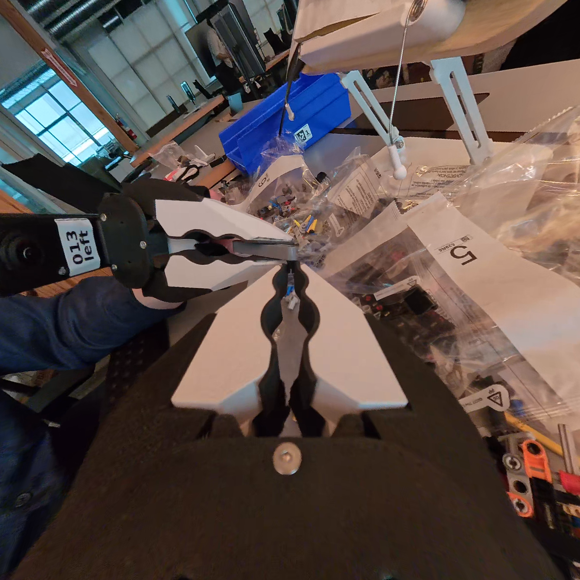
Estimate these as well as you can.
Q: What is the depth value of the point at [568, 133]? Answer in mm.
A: 182 mm.
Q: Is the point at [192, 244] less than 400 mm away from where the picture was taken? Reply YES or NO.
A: YES.
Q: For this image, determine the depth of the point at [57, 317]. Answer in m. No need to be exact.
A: 0.35 m.
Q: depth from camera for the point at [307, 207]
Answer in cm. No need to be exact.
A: 37 cm.
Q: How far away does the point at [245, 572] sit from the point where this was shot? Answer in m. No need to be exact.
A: 0.04 m.
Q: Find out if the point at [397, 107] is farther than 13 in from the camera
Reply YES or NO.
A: YES.
